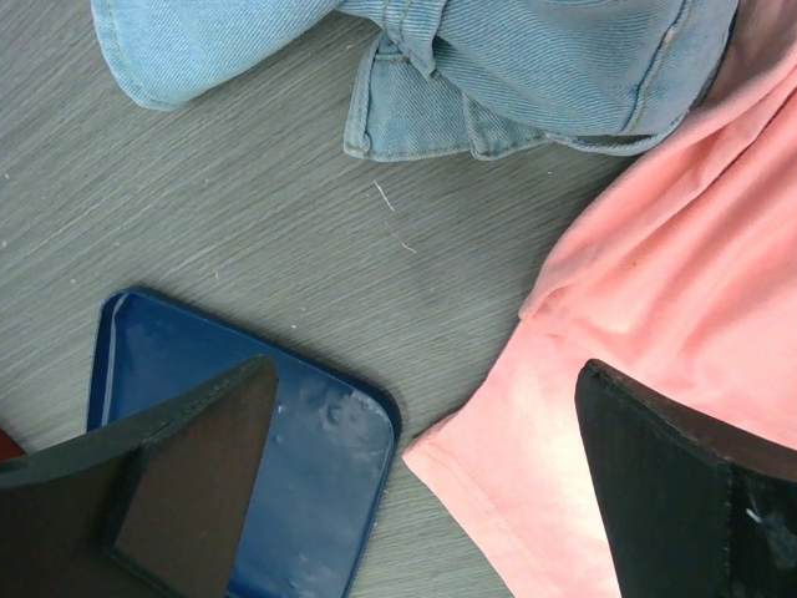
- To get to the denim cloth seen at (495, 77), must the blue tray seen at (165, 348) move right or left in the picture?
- Right.
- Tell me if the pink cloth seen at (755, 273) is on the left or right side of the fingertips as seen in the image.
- Right.
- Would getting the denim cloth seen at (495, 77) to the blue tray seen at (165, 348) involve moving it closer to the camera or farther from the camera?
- Farther.
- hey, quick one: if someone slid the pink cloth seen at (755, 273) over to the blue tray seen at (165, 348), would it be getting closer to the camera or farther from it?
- Farther.
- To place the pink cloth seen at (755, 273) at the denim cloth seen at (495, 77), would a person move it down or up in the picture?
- Up.
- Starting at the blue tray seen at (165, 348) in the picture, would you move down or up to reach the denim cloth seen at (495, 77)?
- Up.
